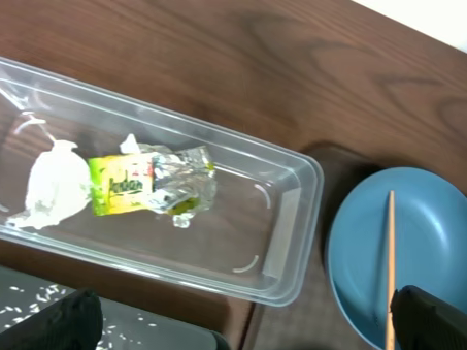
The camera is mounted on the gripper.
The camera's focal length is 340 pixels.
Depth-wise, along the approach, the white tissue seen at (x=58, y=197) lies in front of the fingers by 20 centimetres.
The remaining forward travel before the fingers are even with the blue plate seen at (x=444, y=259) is 26 centimetres.
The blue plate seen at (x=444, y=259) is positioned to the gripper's right.
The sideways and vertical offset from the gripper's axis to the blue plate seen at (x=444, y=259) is 25 centimetres right and 19 centimetres down.
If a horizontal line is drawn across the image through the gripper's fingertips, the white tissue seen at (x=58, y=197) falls above it.
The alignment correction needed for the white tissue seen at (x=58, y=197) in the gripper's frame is 17 centimetres left and 7 centimetres down.
